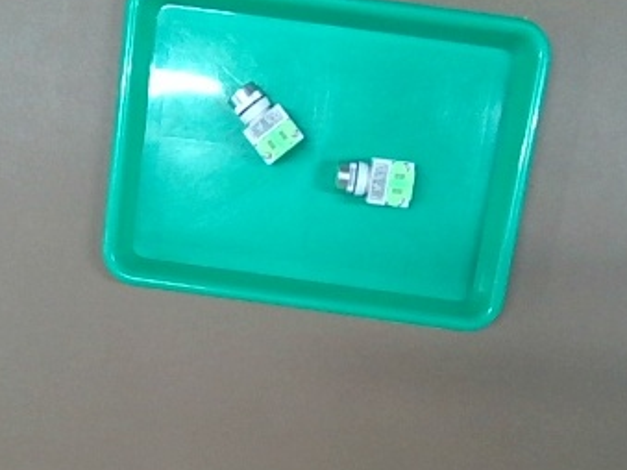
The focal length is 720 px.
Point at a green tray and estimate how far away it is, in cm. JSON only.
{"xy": [433, 87], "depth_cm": 59.1}
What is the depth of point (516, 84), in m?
0.580
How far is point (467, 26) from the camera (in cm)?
56.4
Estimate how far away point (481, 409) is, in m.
0.639
